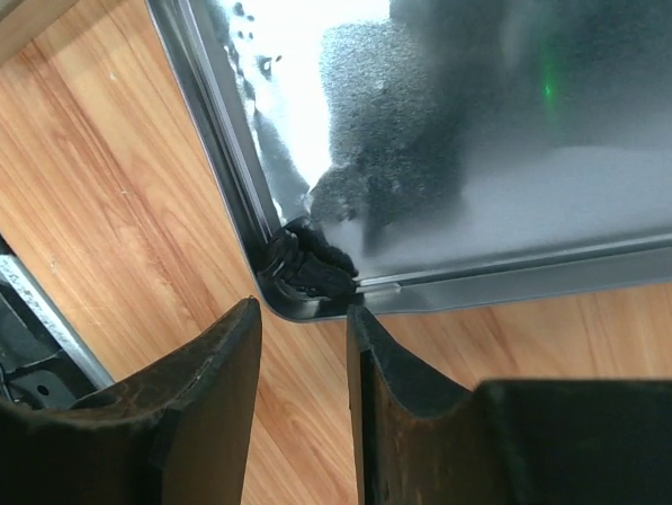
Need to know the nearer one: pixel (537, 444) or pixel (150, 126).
pixel (537, 444)
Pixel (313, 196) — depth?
16cm
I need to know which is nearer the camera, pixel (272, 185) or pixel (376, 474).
pixel (376, 474)
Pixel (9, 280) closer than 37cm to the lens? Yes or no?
yes
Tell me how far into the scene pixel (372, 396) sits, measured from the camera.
8cm
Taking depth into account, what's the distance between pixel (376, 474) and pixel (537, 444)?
5cm
